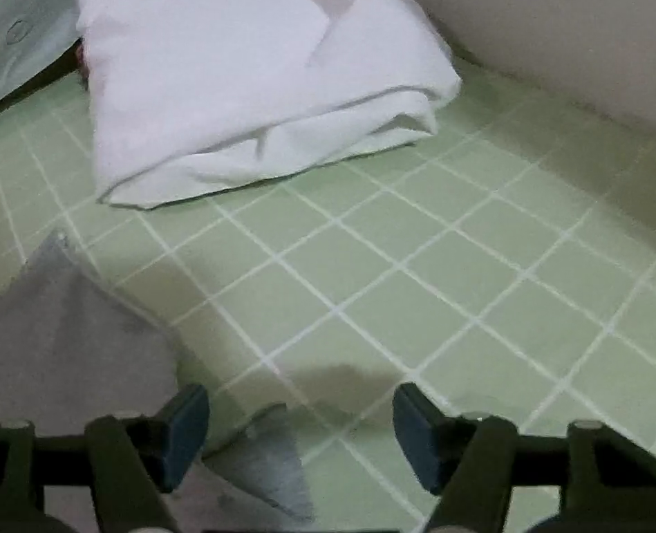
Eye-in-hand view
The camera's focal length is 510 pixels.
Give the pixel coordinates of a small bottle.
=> No small bottle visible
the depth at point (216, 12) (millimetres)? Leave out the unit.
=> 303
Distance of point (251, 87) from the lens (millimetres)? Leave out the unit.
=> 275
